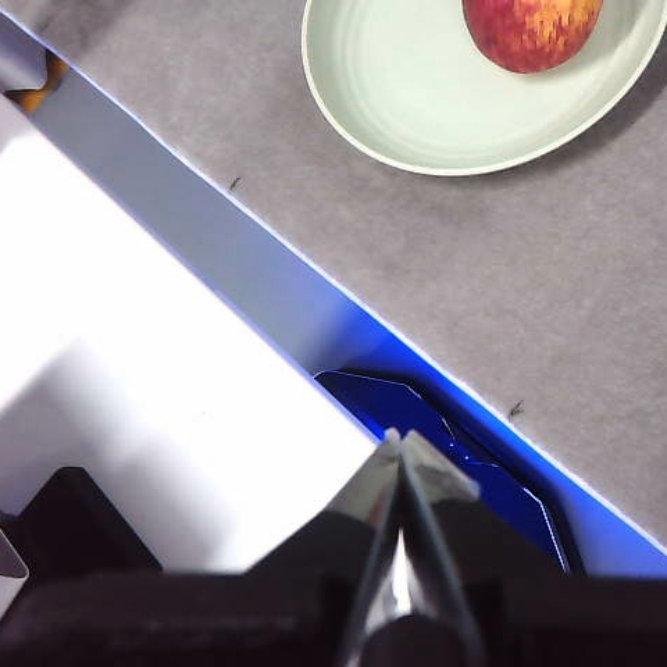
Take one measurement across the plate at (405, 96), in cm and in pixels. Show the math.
Physical span: about 17.3 cm
Edge pixels: (310, 88), (630, 88)
Apparent span = 630 - 310 = 320 px
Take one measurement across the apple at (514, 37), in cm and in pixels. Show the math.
Physical span: about 5.8 cm
Edge pixels: (471, 37), (589, 37)
Apparent span = 589 - 471 = 118 px
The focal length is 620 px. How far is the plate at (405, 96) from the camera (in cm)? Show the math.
Distance = focal length * physical span / apparent span = 620 * 17.3 / 320 = 33.5 cm
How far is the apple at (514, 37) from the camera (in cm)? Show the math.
Distance = focal length * physical span / apparent span = 620 * 5.8 / 118 = 30.5 cm
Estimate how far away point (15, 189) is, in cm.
43.9
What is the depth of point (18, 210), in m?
0.434
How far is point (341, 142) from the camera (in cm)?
37.4
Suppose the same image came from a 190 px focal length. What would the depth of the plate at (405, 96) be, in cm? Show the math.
Distance = focal length * physical span / apparent span = 190 * 17.3 / 320 = 10.3 cm
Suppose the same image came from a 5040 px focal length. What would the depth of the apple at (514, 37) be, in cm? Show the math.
Distance = focal length * physical span / apparent span = 5040 * 5.8 / 118 = 247.7 cm
